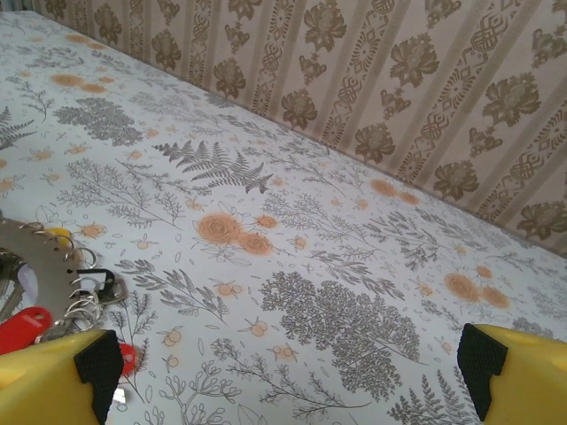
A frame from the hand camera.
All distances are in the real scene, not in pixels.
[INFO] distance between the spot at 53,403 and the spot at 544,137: 58.7 centimeters
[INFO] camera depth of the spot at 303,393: 26.0 centimeters
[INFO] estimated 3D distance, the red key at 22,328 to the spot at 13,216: 13.2 centimeters
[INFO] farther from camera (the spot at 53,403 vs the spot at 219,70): the spot at 219,70
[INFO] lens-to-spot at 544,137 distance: 47.1 centimeters
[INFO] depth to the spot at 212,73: 63.3 centimeters
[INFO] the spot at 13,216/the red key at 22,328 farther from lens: the spot at 13,216
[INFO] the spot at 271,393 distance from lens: 25.4 centimeters
